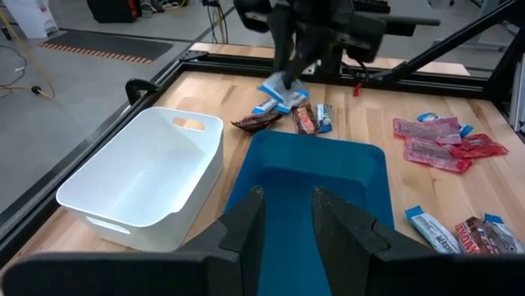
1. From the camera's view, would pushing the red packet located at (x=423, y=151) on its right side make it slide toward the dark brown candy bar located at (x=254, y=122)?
yes
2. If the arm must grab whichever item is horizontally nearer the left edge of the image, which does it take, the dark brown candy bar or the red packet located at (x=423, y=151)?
the dark brown candy bar
